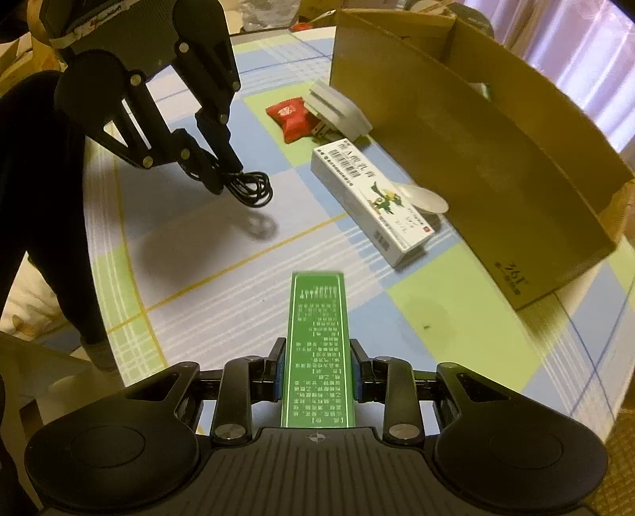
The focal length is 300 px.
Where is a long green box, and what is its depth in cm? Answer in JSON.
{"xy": [318, 377], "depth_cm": 11.5}
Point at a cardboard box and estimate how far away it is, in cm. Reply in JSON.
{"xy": [536, 189], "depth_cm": 16.1}
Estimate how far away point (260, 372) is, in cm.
10.1
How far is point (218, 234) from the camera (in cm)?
23.5
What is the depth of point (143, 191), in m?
0.247
